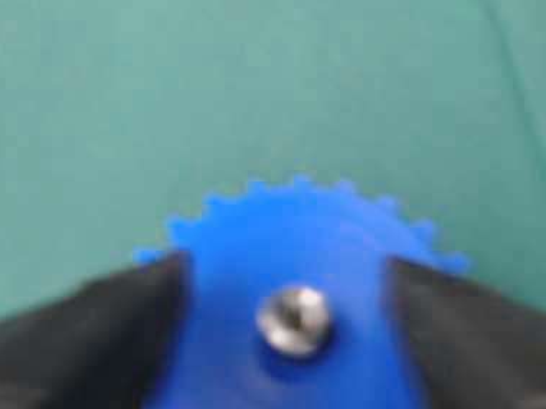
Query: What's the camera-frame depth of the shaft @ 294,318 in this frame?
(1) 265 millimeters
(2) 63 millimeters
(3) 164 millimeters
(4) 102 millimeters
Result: 3
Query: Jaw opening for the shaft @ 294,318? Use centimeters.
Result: 1.3 centimeters
